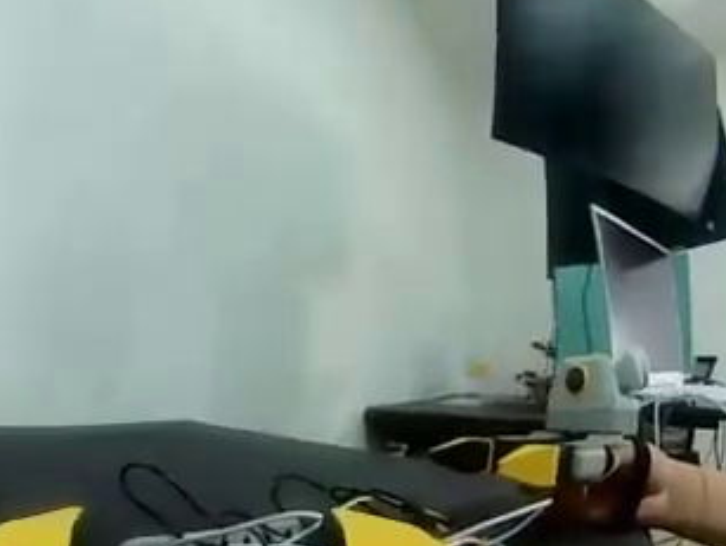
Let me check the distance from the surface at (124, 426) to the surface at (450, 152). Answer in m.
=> 1.947 m
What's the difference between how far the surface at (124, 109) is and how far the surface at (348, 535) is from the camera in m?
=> 0.587 m
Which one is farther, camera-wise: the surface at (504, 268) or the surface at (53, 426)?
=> the surface at (504, 268)
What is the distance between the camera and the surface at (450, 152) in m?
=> 2.254 m
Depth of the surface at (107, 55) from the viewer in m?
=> 0.653 m
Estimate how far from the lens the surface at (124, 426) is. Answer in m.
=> 0.631 m
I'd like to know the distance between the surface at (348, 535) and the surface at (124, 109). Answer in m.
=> 0.755 m
